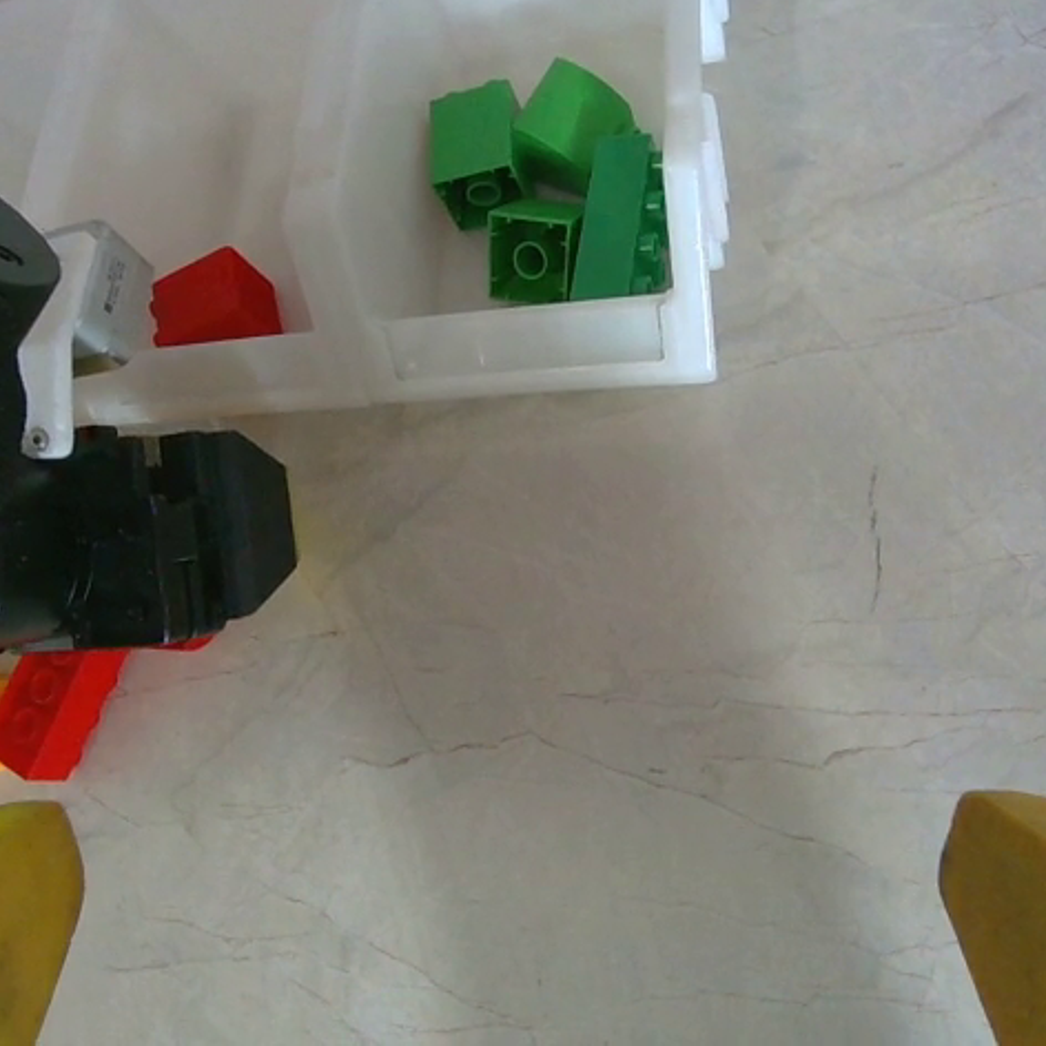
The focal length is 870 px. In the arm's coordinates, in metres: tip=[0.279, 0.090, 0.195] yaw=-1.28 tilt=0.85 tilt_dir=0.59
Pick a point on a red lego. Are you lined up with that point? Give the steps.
Red lego: pixel (220, 293)
Spot straight below the gripper: (705, 831)
Error right in the image ≈ -0.164 m
Error up in the image ≈ 0.199 m
Image right, in the arm's axes = (cos(yaw), sin(yaw)) = (cos(-1.28), sin(-1.28)) = (0.287, -0.958)
Image up, in the arm's axes = (-sin(yaw), cos(yaw)) = (0.958, 0.287)
Move = error right × image right + error up × image up = -0.164 × (0.287, -0.958) + 0.199 × (0.958, 0.287) = (0.144, 0.214) m
Target = tip + move = (0.279, 0.090) + (0.144, 0.214) = (0.423, 0.304) m
Length of the move = √(0.144² + 0.214²) = 0.258 m
Lined up (within 0.02 m)? 0.258 ≥ 0.02, so no
